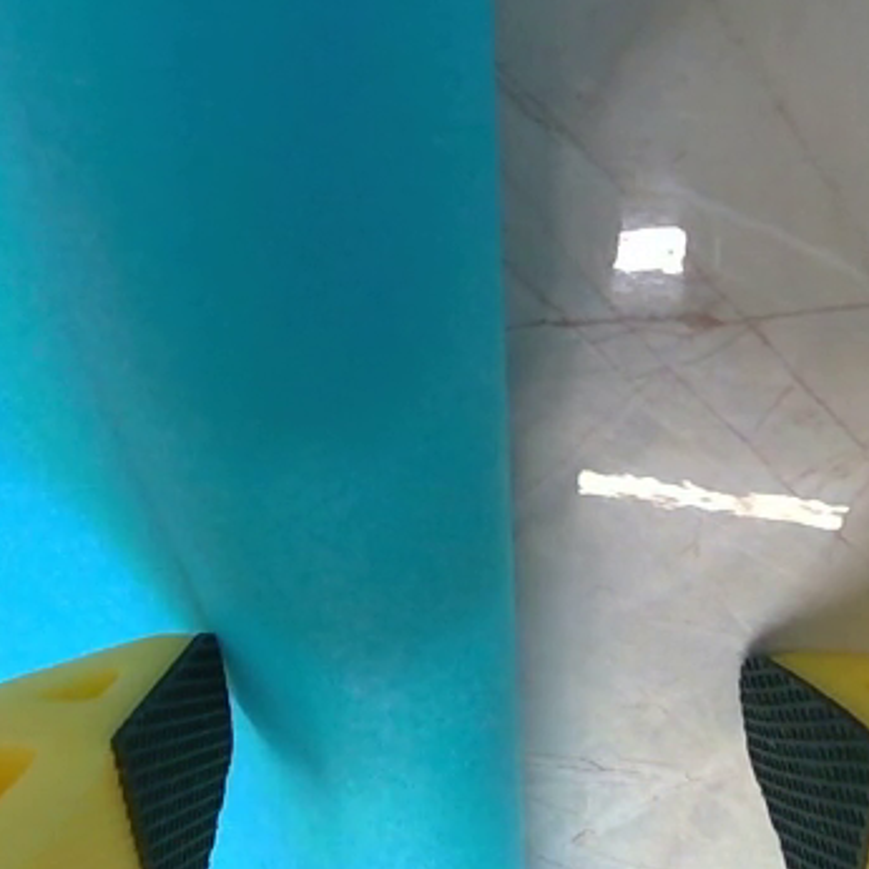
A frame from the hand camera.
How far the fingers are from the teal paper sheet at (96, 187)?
Approx. 5.7 centimetres.
